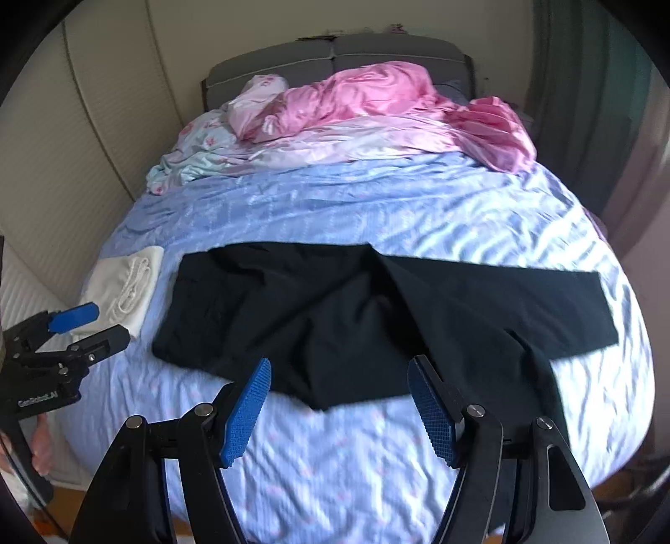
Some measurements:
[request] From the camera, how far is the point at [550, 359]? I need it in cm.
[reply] Roughly 31.6 cm from the viewpoint.
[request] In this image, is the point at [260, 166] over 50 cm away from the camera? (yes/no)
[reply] Yes
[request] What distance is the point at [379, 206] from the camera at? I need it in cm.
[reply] Its depth is about 52.4 cm.
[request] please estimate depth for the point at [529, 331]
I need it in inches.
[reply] About 13.7 in.
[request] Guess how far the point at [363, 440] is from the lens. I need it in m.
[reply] Approximately 0.307 m.
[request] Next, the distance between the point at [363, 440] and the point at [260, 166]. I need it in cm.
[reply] The distance is about 67.4 cm.
